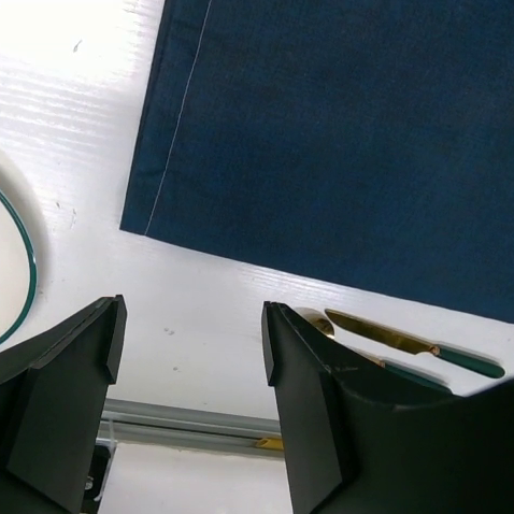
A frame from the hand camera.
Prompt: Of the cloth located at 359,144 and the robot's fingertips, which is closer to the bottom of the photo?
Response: The robot's fingertips.

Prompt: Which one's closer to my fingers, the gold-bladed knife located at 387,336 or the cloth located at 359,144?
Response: The cloth.

